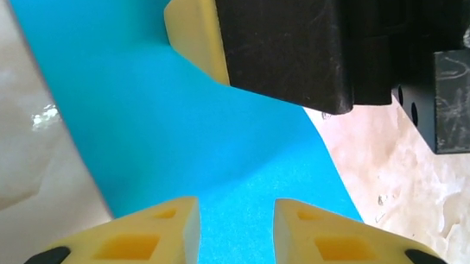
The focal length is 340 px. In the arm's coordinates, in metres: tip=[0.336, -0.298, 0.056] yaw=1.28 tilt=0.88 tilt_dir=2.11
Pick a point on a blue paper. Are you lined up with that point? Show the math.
Blue paper: at (162, 134)
Where the gripper would land if it went straight down: (169, 195)
Offset right in the image ≈ -0.003 m
Offset up in the image ≈ 0.022 m
Image right, in the arm's axes = (cos(yaw), sin(yaw)) = (cos(1.28), sin(1.28)) = (0.287, 0.958)
Image up, in the arm's axes = (-sin(yaw), cos(yaw)) = (-0.958, 0.287)
Move = offset right * image right + offset up * image up = -0.003 * (0.287, 0.958) + 0.022 * (-0.958, 0.287) = (-0.022, 0.003) m
Target = tip + move = (0.336, -0.298) + (-0.022, 0.003) = (0.314, -0.295) m
Distance to move = sqrt((-0.022)^2 + 0.003^2) = 0.022 m
Lined up (within 0.02 m)? 0.022 >= 0.02, so no
